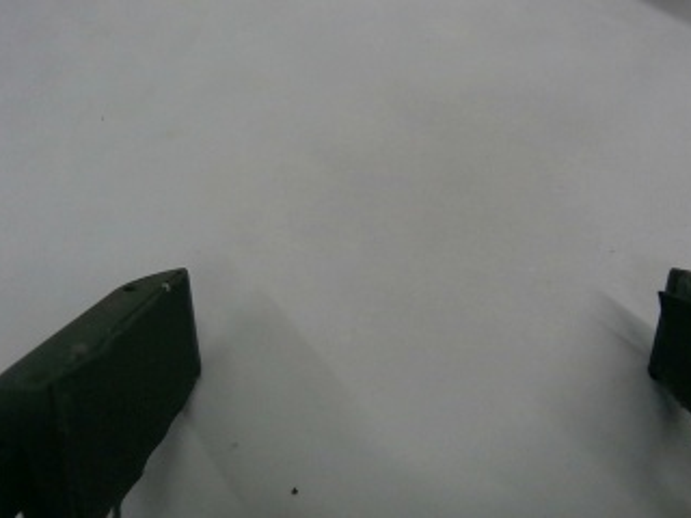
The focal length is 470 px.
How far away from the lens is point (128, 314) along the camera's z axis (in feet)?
0.229

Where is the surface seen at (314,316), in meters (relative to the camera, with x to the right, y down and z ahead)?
(-0.007, 0.012, 0.102)

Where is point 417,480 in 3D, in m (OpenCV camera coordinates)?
(0.013, 0.041, 0.086)

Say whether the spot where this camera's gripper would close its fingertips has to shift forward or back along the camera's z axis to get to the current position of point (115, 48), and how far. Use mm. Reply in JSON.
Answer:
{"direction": "forward", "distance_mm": 33}

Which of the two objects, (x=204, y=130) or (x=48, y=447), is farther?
(x=204, y=130)

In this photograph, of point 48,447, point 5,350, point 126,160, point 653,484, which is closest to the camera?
point 48,447

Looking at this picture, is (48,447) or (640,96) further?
(640,96)

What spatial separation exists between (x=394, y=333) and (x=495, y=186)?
45mm

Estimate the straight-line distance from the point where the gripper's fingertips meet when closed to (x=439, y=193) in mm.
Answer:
23

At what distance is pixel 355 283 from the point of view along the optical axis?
0.343 feet

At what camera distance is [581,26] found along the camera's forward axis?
0.136 meters

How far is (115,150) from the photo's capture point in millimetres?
127

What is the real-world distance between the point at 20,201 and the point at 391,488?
0.111 m

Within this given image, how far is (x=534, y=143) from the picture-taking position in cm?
11.8

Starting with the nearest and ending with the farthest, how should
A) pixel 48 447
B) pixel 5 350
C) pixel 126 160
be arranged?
pixel 48 447 < pixel 5 350 < pixel 126 160

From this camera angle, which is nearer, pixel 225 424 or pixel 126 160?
pixel 225 424

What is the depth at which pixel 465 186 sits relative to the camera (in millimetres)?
114

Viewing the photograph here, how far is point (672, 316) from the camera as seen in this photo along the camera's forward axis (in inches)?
2.91

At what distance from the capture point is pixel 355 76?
133 millimetres

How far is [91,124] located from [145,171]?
0.96 inches

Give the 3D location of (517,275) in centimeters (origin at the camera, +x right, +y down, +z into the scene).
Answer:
(3.8, 0.4, 10.2)

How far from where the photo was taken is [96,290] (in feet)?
0.357

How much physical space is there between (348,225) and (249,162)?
32 mm

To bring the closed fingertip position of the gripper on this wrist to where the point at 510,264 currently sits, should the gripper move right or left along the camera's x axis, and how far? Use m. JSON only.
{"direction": "right", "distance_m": 0.020}

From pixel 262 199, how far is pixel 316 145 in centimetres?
2.1

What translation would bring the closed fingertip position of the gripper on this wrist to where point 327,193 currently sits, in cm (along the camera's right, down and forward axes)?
(-2.2, -2.3, 0.5)

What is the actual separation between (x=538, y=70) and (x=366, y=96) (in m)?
0.050
